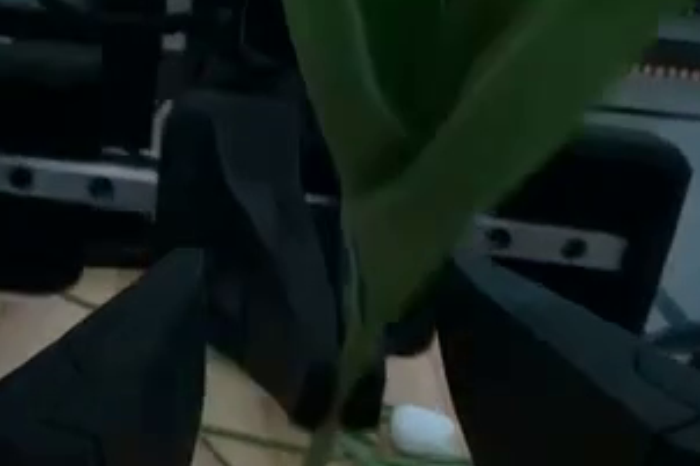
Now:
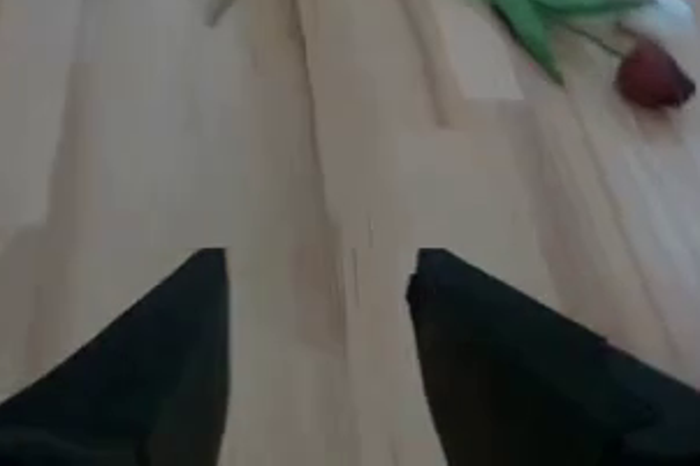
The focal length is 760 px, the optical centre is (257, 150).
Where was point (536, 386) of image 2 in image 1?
on the gripper
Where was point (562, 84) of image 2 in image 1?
out of view
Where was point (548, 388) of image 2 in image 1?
on the gripper
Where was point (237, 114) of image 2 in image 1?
out of view
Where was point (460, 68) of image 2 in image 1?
out of view
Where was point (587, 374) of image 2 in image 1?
on the gripper
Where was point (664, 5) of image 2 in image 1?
out of view
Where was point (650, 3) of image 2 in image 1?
out of view
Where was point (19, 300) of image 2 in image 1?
out of view
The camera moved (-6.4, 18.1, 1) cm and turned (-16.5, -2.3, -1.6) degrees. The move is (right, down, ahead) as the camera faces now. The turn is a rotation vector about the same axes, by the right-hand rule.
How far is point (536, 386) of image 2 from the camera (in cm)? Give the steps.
Match in image 1: it moves with the camera, so can't triangulate
Estimated depth ≈ 7.0 cm
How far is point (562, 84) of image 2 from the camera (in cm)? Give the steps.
Match in image 1: out of view, so can't triangulate
Estimated depth ≈ 47.5 cm
